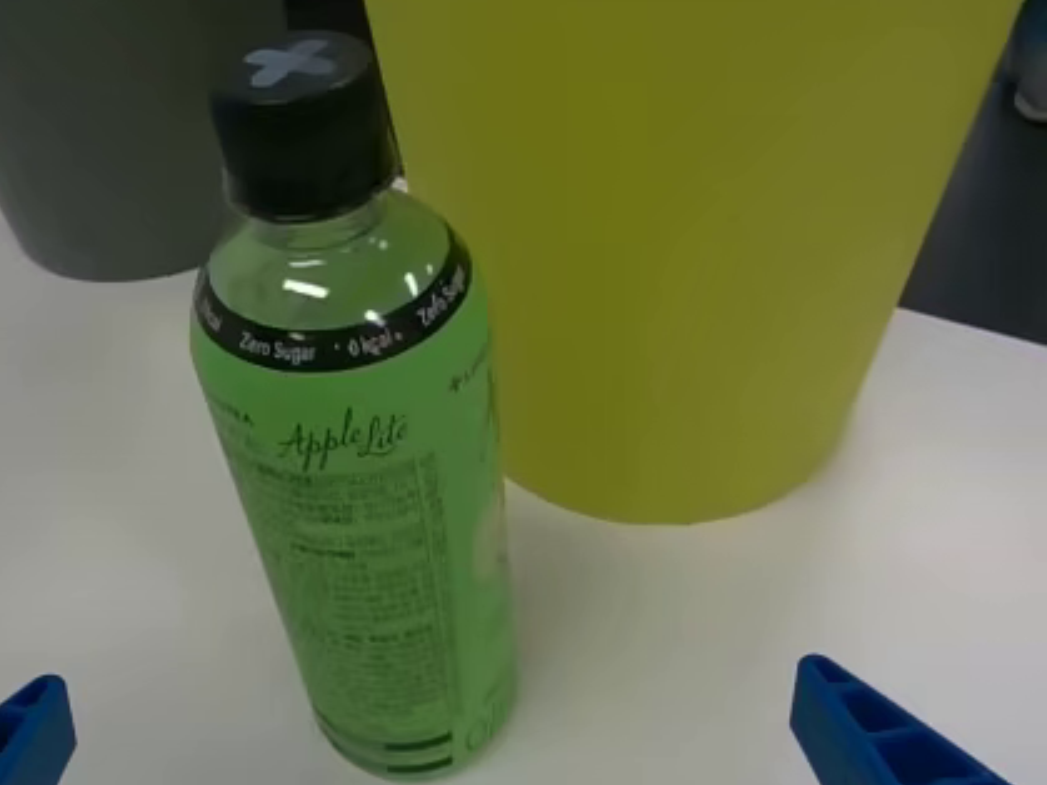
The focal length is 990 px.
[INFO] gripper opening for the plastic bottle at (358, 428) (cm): 6
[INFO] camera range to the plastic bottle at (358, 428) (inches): 7
